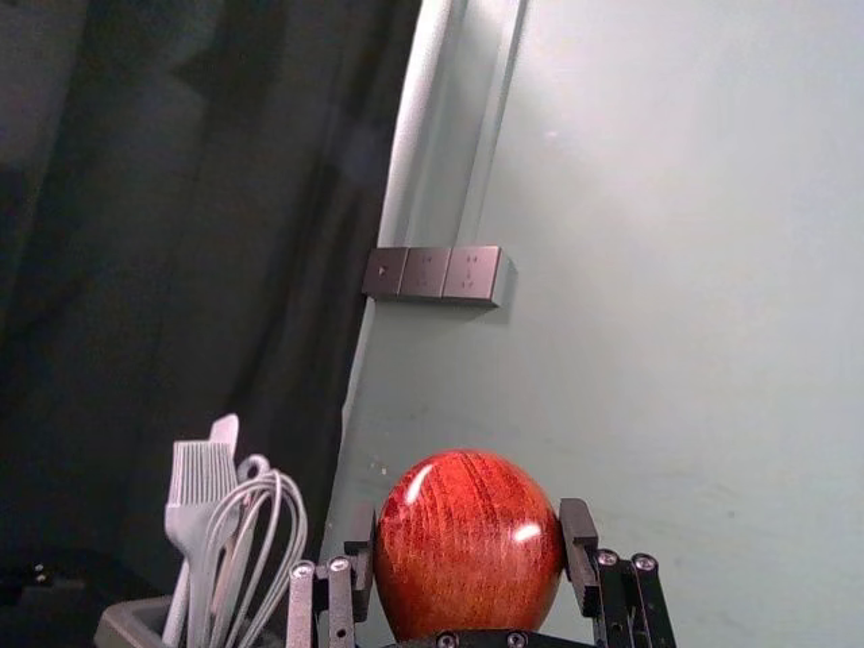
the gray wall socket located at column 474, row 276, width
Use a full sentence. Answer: In reality, the gray wall socket located at column 474, row 276 is 0.09m wide.
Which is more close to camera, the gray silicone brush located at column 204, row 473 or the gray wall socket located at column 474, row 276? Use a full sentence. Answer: Of the gray wall socket located at column 474, row 276 and the gray silicone brush located at column 204, row 473, the one nearer the lens is the gray silicone brush.
